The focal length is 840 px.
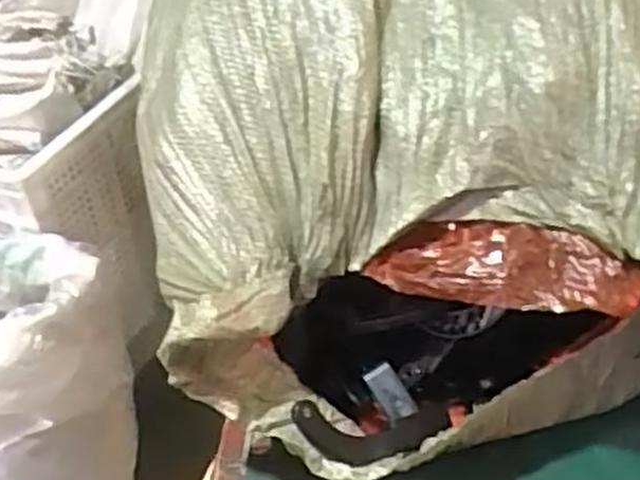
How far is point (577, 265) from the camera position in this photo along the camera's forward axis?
0.522 metres

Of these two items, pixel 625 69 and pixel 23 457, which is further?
pixel 23 457

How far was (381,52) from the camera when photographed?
567mm

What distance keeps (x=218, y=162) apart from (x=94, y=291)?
593mm

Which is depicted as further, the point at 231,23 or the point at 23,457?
the point at 23,457

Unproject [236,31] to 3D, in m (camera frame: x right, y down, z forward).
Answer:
(-0.057, -0.140, 0.593)

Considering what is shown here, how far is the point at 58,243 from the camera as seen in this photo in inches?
47.33

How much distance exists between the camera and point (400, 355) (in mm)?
641

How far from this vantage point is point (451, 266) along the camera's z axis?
0.564m

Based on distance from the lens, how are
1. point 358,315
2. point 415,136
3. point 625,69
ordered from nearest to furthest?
point 625,69, point 415,136, point 358,315

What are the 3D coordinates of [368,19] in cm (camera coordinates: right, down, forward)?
(3.2, -14.0, 56.0)

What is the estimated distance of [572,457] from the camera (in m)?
0.622

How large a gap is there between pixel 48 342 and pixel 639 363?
0.744m

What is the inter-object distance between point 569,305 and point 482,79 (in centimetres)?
14.9

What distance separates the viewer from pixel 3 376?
102.7 cm

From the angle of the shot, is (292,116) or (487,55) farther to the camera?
(292,116)

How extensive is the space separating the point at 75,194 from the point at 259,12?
765 millimetres

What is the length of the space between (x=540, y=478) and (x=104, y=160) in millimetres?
875

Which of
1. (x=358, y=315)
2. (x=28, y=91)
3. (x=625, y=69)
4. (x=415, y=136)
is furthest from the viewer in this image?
(x=28, y=91)

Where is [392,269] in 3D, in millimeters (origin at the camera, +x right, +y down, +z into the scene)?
(51, 21, 587)

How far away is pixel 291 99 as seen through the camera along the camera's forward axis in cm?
58.6

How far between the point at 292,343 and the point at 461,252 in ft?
0.530

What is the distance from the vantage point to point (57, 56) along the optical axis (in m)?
1.169
